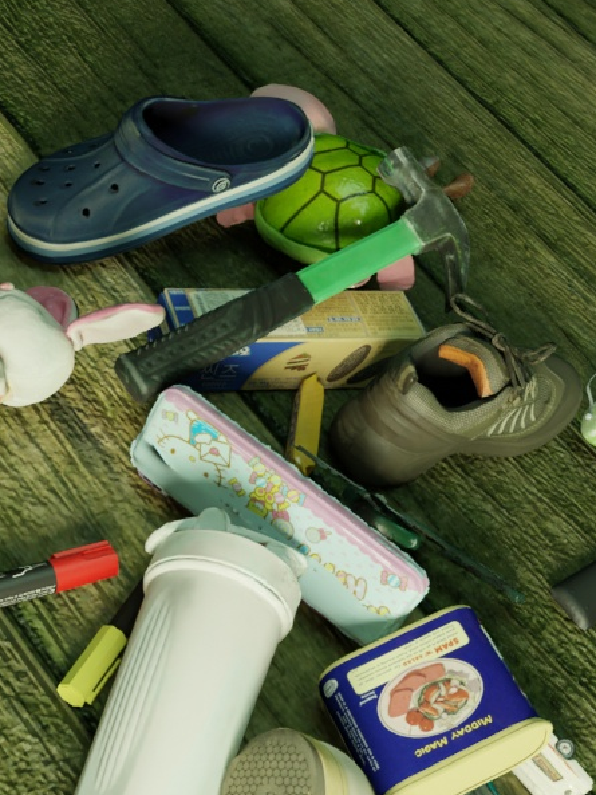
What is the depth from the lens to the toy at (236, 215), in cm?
103.3
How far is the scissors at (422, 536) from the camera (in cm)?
80.8
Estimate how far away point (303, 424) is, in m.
0.892
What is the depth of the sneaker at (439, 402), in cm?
92.2
